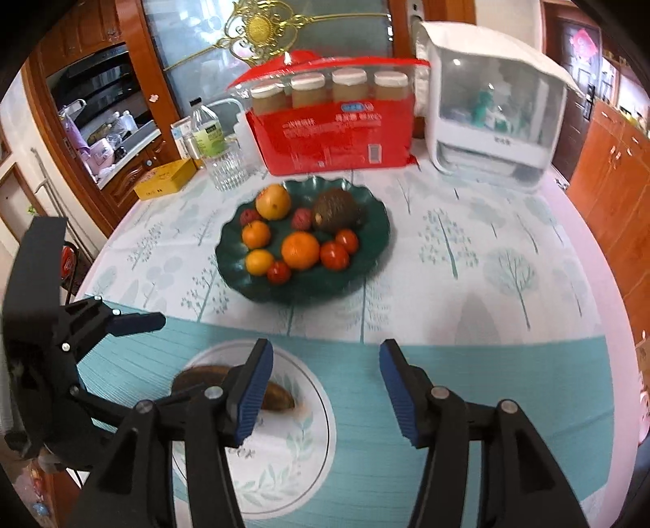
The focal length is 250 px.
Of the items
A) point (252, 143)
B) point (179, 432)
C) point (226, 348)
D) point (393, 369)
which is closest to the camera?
point (179, 432)

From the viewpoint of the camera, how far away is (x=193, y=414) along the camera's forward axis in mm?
64

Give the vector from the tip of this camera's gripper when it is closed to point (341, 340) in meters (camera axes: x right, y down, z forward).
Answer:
(0.015, 0.027, 0.126)

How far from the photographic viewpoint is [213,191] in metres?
0.479

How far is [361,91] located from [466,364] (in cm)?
40.2

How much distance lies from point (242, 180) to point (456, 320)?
469 mm

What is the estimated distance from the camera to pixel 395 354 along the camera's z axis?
10.5 centimetres

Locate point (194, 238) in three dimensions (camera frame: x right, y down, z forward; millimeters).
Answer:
(-232, -73, 391)

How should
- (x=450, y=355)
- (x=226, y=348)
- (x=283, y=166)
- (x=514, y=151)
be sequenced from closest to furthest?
(x=450, y=355)
(x=226, y=348)
(x=514, y=151)
(x=283, y=166)

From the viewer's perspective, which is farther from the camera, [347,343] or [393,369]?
[347,343]

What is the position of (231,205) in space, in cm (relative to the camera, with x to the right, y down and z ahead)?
(-17.8, -13.8, 42.8)

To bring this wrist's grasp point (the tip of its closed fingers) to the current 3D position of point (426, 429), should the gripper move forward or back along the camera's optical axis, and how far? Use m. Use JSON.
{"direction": "back", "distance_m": 0.065}

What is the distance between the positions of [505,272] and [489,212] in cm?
12.3

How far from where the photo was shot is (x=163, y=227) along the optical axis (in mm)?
436

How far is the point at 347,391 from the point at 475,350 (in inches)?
5.60

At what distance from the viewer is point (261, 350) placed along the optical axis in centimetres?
10.8

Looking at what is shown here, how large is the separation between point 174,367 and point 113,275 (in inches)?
12.13

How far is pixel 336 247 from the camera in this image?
287 millimetres

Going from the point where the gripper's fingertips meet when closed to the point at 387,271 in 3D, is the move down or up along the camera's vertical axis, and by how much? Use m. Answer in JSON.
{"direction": "up", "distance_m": 0.046}

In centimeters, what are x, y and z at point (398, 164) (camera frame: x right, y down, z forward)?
(13.8, -21.8, 42.2)

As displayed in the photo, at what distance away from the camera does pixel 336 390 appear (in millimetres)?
225

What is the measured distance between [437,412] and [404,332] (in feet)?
0.608

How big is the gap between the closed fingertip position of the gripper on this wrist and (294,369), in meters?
0.131

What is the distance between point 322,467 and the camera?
18.1 centimetres

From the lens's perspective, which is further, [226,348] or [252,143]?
[252,143]

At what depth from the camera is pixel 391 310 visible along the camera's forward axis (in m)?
0.267

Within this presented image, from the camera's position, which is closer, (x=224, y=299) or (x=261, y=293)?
(x=261, y=293)
